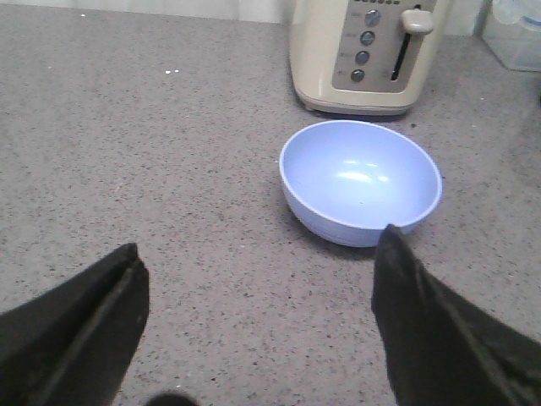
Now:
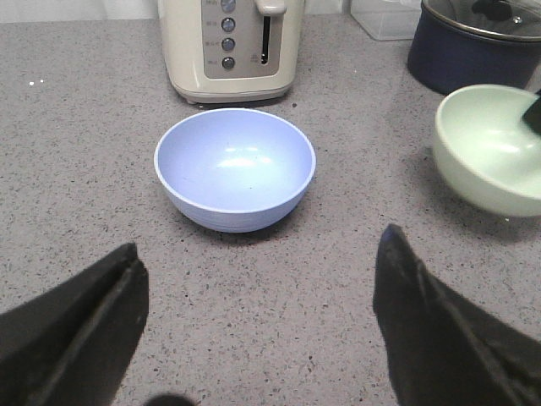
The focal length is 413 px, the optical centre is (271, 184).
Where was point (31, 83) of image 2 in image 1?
[168, 72]
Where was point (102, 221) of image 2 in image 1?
[219, 210]
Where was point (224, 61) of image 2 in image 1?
[354, 73]
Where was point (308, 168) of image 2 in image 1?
[431, 195]
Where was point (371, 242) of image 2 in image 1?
[485, 282]
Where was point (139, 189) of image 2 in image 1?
[253, 185]
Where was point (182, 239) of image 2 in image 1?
[289, 241]
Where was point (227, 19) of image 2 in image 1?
[368, 33]
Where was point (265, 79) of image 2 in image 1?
[390, 96]
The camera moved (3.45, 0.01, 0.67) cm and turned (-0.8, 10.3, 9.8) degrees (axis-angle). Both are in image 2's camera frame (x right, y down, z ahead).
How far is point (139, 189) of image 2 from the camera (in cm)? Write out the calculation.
Match in image 1: (253, 185)
Lens distortion: small
Without the rotation = (253, 185) rotated by (0.8, -10.3, -9.8) degrees = (178, 189)
Disparity in x = 178 - 139 = 39 px
Pixels from centre = 178 - 271 = -93 px
Depth = (focal length * move right - pixels from centre * move ahead) / disparity = (413 * 3.45 - (-93) * 0.67) / 39 = (1424.85 - (-62.31)) / 39 = 1487.16 / 39 = 38.1 cm
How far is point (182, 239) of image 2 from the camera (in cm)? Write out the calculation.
Match in image 1: (289, 241)
Lens distortion: small
Without the rotation = (289, 241) rotated by (0.8, -10.3, -9.8) degrees = (224, 238)
Disparity in x = 224 - 182 = 42 px
Pixels from centre = 224 - 271 = -47 px
Depth = (focal length * move right - pixels from centre * move ahead) / disparity = (413 * 3.45 - (-47) * 0.67) / 42 = (1424.85 - (-31.49)) / 42 = 1456.34 / 42 = 34.7 cm
